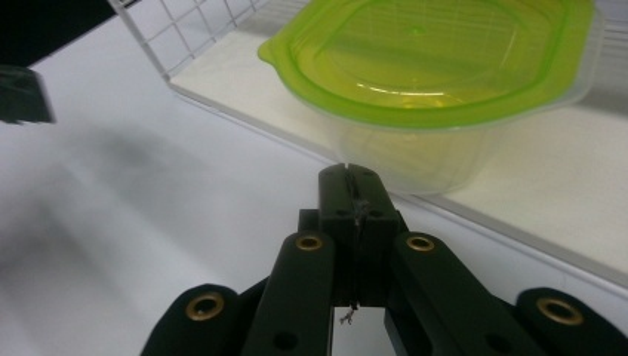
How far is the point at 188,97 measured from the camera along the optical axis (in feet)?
0.794

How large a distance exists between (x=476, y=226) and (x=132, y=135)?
23.3cm

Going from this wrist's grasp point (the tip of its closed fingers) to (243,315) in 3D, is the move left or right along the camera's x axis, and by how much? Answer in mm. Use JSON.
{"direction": "left", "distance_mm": 22}

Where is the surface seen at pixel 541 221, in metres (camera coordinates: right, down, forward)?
(0.092, 0.017, 0.128)

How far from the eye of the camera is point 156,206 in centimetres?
19.1

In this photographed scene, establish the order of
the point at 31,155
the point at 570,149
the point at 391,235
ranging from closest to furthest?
the point at 391,235 < the point at 570,149 < the point at 31,155

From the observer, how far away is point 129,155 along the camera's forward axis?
22.4cm

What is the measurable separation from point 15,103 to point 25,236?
0.321 feet

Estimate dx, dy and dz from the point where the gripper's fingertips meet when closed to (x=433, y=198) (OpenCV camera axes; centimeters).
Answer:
(4.7, 0.1, 3.7)

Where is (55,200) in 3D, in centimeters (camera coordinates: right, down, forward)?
(-17.0, 1.5, 21.0)

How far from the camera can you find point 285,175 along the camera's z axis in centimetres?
18.6

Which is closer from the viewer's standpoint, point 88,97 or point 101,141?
point 101,141

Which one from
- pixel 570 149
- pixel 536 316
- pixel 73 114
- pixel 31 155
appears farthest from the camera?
pixel 73 114

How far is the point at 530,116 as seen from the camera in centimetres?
15.9

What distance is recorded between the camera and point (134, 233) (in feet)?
0.597

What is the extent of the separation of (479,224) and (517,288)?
0.095ft

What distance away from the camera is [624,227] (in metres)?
0.121

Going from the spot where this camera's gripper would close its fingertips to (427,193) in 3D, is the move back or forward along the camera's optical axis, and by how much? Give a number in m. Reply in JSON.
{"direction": "forward", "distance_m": 0.037}

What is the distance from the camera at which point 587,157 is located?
14.0 centimetres

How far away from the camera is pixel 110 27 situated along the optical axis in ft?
1.203

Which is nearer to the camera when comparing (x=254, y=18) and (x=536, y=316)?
(x=536, y=316)

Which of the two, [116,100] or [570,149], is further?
[116,100]

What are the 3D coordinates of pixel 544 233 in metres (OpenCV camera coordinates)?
(0.091, 0.022, 0.126)

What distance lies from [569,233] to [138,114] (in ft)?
0.910

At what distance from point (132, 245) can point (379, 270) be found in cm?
15.4

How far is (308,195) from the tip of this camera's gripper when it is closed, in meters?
0.064

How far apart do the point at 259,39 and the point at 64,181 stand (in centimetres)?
17.5
